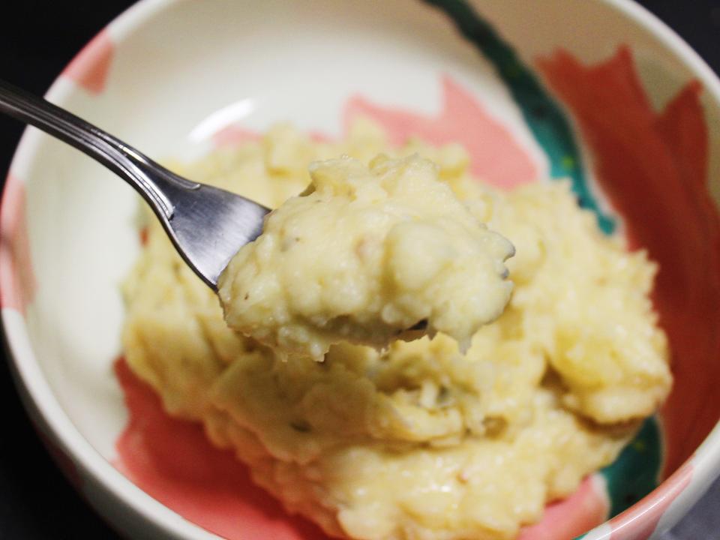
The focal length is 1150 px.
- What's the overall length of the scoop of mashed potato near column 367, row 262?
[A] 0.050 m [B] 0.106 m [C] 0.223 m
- [A]
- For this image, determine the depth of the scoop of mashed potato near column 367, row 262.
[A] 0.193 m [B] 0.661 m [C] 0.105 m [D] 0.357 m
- [A]
